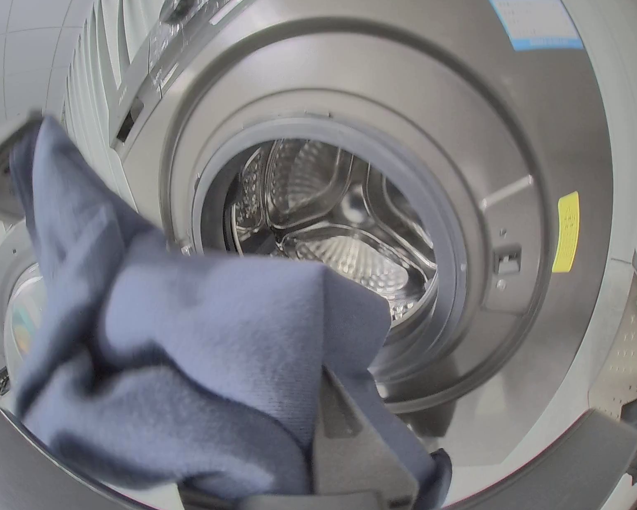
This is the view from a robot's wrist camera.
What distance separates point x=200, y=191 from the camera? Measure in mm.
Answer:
220
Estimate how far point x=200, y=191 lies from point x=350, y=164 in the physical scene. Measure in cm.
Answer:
30.6
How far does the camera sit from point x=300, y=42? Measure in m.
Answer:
0.117
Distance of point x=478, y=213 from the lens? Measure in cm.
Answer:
13.4
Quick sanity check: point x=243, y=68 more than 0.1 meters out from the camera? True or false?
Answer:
true
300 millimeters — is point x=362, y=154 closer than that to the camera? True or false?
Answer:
true
